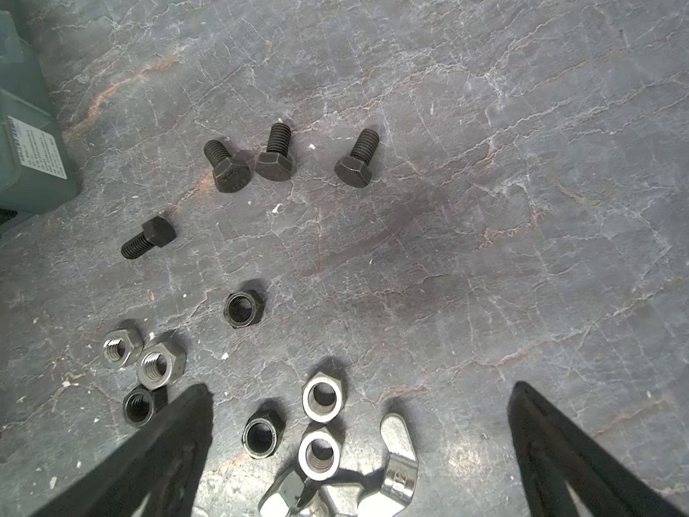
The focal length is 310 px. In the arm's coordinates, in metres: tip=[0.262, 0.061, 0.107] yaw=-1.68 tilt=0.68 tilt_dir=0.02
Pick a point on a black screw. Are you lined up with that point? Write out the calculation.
Black screw: at (274, 167)
Spot straight below the gripper: (374, 352)
Gap right in the picture ≈ -0.060 m
Gap up in the picture ≈ 0.106 m
Picture right, in the arm's axes = (cos(yaw), sin(yaw)) = (cos(-1.68), sin(-1.68)) = (-0.109, -0.994)
Picture up, in the arm's axes = (-sin(yaw), cos(yaw)) = (0.994, -0.109)
Move = gap right · picture right + gap up · picture up = -0.060 · (-0.109, -0.994) + 0.106 · (0.994, -0.109) = (0.112, 0.048) m
New position = tip + move = (0.262, 0.061) + (0.112, 0.048) = (0.374, 0.109) m
Distance to move = √(0.112² + 0.048²) = 0.122 m
Lined up (within 0.02 m)? 0.122 ≥ 0.02, so no
